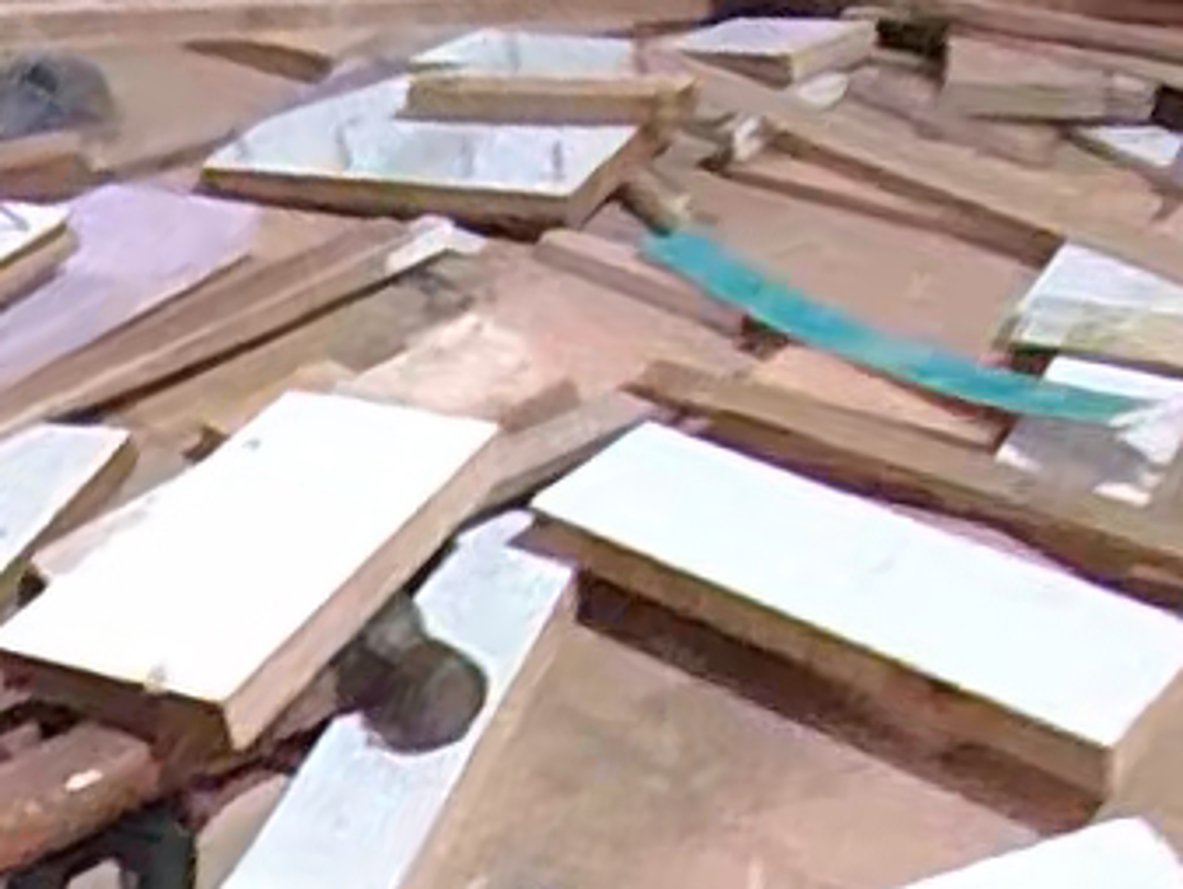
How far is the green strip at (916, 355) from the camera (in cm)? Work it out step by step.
Opposite edges: (640, 243), (1109, 423)
True span ≈ 20.3 cm
Span in pixels = √((1109 − 640)² + (423 − 243)²) = 502 px
Focal length ≈ 1970 px
Depth = focal length × true span ÷ span in pixels = 1970 × 20.3 ÷ 502 = 79.7 cm
